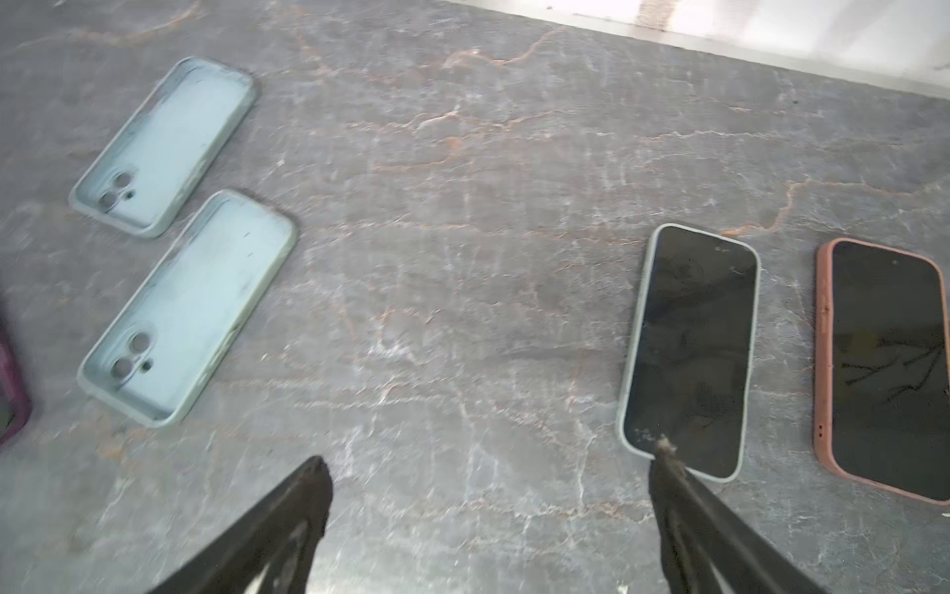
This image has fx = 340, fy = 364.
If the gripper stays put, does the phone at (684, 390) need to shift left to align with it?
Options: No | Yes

Yes

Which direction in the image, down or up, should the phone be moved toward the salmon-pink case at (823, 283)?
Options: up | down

up

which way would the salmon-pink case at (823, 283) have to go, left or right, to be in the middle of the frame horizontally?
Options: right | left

left

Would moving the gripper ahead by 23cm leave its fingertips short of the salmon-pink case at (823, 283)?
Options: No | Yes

No

